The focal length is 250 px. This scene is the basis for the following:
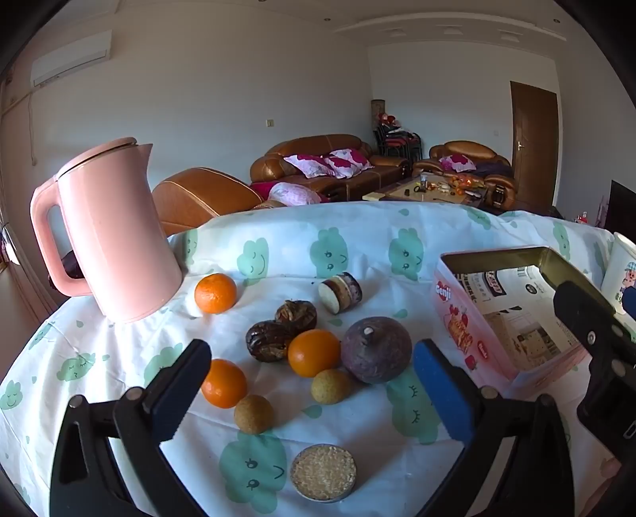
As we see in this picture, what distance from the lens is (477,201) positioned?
1.469 m

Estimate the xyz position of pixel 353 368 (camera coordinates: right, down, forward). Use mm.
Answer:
(28, 64, 152)

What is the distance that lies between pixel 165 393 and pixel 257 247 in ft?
0.815

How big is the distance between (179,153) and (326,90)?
92.44 inches

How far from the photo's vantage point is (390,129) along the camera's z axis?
3396 mm

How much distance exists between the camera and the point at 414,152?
347.2 cm

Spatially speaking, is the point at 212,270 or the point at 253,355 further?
the point at 212,270

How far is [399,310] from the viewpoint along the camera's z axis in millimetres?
222

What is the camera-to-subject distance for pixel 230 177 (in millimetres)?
1148

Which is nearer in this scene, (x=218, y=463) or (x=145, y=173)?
(x=218, y=463)

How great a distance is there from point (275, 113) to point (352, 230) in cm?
285.2

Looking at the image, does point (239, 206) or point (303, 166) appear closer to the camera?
point (239, 206)

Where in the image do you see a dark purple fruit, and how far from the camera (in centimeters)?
[376, 350], 14.4 centimeters

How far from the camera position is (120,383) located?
0.530ft

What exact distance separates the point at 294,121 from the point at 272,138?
43.2 cm

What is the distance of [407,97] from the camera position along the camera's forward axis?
3255mm

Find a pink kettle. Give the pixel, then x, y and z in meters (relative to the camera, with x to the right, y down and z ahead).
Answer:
(115,235), at (-0.218, -0.041, 0.206)

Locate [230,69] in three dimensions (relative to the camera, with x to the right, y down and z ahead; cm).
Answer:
(-84.3, -212.9, 179.4)

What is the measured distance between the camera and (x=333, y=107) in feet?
9.967
